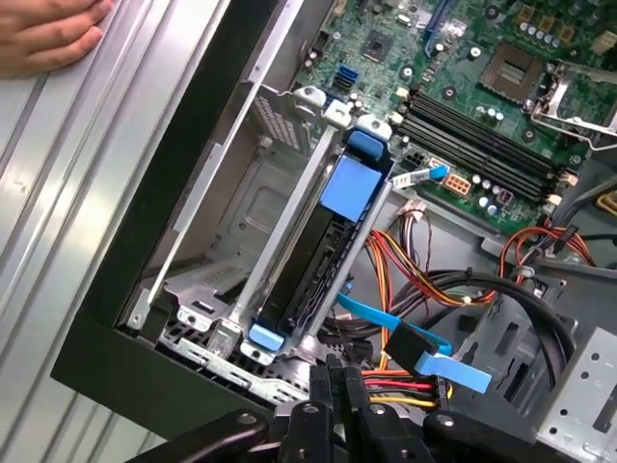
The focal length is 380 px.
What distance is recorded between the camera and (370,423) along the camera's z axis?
0.336ft

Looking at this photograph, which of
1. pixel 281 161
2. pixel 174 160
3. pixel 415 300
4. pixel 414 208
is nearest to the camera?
pixel 174 160

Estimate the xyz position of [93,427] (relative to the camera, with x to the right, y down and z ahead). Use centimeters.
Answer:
(-20.6, 18.2, 36.0)

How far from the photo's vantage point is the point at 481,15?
0.318 metres

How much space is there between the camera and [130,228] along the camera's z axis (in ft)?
0.563

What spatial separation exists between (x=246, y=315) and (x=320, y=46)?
0.237 m

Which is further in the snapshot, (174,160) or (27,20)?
(27,20)

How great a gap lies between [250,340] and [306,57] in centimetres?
24.3

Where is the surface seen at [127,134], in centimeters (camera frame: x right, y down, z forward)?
(-16.6, -9.4, 34.8)

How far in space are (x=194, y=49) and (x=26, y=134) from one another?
0.175 meters

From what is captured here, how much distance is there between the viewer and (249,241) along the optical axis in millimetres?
343

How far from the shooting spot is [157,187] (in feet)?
0.561

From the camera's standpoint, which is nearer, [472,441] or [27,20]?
[472,441]

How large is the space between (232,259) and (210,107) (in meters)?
0.191

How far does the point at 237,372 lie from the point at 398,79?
26.7cm

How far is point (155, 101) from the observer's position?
1.135ft

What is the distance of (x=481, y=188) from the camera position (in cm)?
32.1

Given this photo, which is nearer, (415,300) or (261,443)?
(261,443)

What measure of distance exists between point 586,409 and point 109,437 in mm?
385

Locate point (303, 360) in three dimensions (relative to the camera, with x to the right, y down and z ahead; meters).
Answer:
(-0.003, 0.072, 0.222)

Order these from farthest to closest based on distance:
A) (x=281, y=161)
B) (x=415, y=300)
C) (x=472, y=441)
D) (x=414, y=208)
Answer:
(x=281, y=161) → (x=414, y=208) → (x=415, y=300) → (x=472, y=441)

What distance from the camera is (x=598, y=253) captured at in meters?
0.330

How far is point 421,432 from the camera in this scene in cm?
10.8
